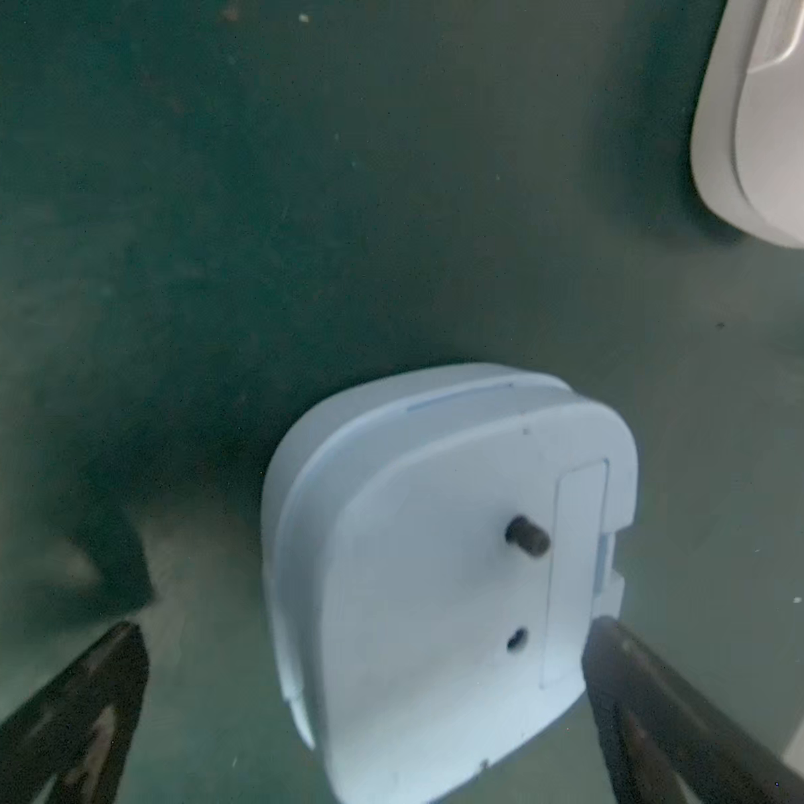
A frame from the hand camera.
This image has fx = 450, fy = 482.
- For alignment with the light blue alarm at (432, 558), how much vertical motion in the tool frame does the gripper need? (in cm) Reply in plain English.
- 2.0 centimetres up in the wrist view.
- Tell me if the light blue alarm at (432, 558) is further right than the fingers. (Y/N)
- Y
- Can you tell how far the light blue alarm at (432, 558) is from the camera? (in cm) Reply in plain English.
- It's about 9.1 centimetres away.
